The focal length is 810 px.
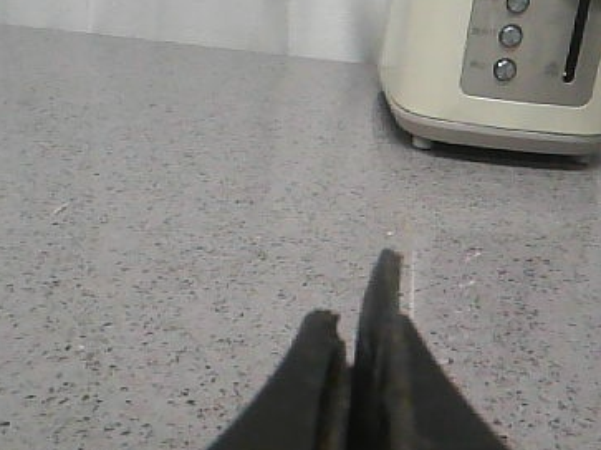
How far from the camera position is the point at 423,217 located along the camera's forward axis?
42.1 cm

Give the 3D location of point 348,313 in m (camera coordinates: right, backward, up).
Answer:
(0.019, -0.325, -0.035)

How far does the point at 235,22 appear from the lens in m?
0.739

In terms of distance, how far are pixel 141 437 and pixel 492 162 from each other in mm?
327

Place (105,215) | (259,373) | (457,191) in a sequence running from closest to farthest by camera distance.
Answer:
(259,373) < (105,215) < (457,191)

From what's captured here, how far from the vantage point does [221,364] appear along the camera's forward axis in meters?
0.288

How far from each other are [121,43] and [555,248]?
46.7 centimetres

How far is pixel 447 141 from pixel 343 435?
43.3cm

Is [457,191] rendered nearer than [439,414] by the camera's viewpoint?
No

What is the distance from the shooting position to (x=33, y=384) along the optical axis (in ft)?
0.892

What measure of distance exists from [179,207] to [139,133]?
11.9cm

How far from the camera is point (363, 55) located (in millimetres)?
753

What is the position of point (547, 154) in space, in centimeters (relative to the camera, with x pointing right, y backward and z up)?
(16.5, -53.6, 4.7)

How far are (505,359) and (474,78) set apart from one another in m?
0.229

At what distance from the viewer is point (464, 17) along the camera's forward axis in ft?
1.544

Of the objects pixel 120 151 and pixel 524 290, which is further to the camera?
pixel 120 151

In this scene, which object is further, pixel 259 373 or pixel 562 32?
pixel 562 32

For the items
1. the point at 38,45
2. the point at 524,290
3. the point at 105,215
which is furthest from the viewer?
the point at 38,45

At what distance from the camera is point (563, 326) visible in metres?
0.328

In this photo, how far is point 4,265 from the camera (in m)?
0.342

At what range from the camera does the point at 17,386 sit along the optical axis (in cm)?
27.0

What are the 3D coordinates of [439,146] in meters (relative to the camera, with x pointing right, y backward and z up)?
(0.092, -0.534, 0.052)

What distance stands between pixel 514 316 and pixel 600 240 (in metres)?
0.104
